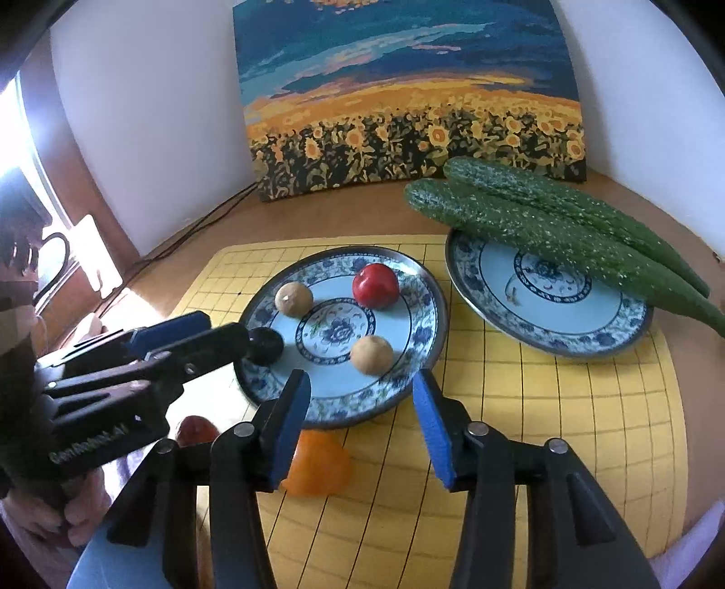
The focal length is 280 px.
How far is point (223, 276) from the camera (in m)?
0.276
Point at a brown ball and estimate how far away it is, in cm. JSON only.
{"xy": [371, 354], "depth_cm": 14.3}
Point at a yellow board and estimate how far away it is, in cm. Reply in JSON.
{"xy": [391, 530], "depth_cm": 10.0}
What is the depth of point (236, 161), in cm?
41.6
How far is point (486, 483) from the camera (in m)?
0.053
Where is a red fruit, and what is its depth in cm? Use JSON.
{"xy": [376, 289], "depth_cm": 17.2}
